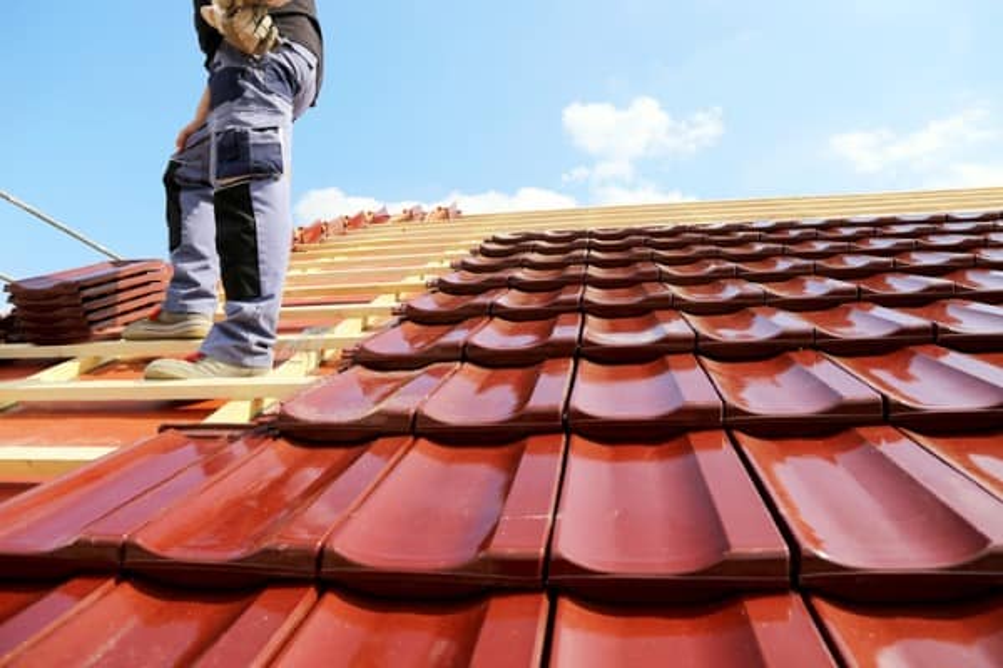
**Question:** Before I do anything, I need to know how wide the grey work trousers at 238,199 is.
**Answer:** Best guess: 0.33 m.

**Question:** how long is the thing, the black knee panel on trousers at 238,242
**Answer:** Probably 0.28 m.

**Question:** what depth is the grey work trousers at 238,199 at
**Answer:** The depth is 1.84 m.

